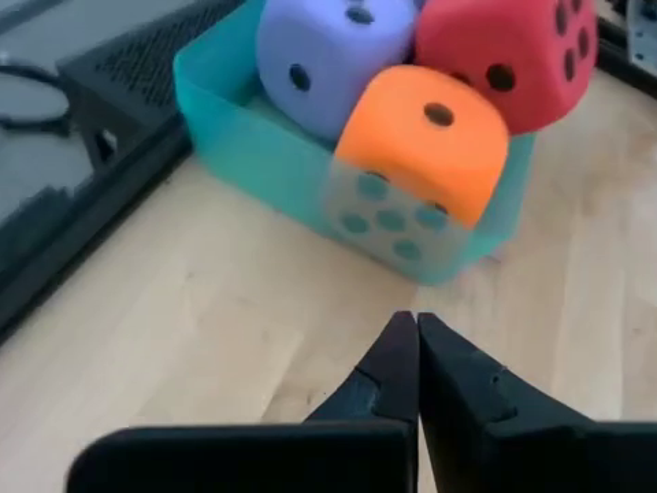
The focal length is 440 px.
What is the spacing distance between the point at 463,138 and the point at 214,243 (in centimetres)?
14.2

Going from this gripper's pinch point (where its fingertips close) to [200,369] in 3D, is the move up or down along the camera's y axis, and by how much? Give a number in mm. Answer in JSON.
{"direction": "down", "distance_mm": 37}

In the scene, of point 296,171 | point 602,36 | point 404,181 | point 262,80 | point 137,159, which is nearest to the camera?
point 404,181

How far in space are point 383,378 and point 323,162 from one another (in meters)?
0.155

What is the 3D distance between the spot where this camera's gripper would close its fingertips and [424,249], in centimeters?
13.0

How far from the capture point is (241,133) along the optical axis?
0.226 meters

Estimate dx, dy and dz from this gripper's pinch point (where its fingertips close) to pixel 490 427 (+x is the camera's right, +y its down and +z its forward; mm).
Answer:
(0, 3, -52)

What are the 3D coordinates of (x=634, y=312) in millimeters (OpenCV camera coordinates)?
(209, 45, 282)

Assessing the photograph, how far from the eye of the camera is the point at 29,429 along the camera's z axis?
189 mm

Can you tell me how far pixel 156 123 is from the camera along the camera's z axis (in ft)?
0.865

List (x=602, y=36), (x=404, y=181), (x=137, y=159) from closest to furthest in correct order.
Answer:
(x=404, y=181), (x=137, y=159), (x=602, y=36)

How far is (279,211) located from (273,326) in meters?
0.072

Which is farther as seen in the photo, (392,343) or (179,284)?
(179,284)

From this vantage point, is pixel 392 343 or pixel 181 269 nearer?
pixel 392 343

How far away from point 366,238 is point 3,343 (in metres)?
0.173

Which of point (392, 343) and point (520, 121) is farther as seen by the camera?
point (520, 121)

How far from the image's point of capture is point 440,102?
0.220 meters

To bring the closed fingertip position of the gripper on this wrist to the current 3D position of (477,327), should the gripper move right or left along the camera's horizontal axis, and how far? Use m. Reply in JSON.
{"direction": "right", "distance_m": 0.066}

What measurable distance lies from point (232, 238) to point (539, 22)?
0.193 metres

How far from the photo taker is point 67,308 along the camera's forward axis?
0.216m

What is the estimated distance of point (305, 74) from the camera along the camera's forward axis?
0.847 feet

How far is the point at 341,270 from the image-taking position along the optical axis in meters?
0.255

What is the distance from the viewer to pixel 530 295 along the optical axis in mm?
273

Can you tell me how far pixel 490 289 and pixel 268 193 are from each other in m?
0.146

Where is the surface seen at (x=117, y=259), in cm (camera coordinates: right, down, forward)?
(-10.5, 0.7, 23.3)

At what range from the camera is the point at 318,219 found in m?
0.253

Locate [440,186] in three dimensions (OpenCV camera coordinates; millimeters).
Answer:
(52, -28, 202)
